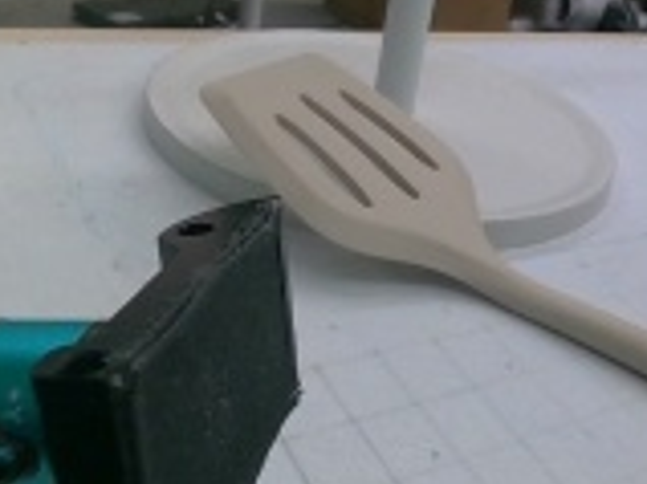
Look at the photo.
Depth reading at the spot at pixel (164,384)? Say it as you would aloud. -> seventy-four millimetres
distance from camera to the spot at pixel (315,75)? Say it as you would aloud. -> three hundred sixty-five millimetres
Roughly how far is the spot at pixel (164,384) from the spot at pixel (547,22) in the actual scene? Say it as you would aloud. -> two thousand seven hundred four millimetres
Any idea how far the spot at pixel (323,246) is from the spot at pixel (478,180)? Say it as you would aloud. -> seventy-four millimetres
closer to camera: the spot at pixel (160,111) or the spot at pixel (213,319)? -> the spot at pixel (213,319)
